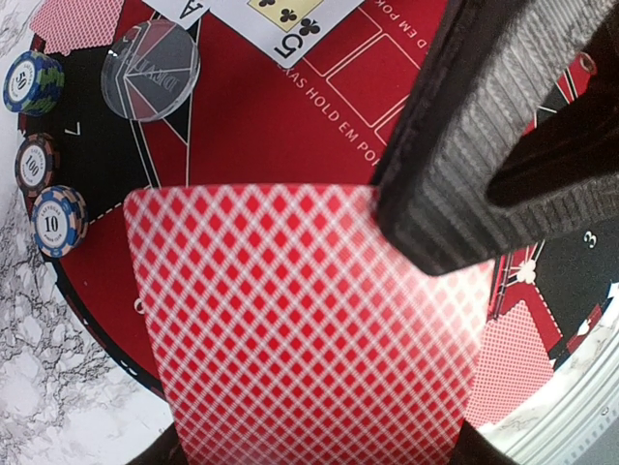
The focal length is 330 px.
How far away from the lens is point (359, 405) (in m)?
0.058

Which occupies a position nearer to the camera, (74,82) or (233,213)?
(233,213)

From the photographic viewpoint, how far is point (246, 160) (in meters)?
0.164

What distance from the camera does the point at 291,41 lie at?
6.03 inches

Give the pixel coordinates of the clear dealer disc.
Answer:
(150, 71)

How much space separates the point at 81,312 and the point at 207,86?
166mm

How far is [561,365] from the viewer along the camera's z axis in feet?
0.634

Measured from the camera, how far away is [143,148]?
161 mm

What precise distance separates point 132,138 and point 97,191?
3.9 cm

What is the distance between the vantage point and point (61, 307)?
179 millimetres

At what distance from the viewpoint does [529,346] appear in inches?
7.40

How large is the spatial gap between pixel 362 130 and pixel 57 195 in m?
0.177

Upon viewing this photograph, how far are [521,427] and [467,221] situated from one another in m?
0.276

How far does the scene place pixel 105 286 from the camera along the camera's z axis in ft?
0.573

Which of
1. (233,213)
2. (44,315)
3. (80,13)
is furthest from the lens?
(44,315)

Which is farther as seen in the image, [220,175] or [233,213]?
[220,175]

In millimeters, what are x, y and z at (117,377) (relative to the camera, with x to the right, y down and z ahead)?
(-140, 98, 189)

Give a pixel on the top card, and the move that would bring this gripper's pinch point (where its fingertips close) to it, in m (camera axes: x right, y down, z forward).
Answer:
(290,330), offset (-0.005, -0.037, -0.039)

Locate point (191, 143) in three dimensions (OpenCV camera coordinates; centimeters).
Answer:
(-6.6, -5.1, 16.2)
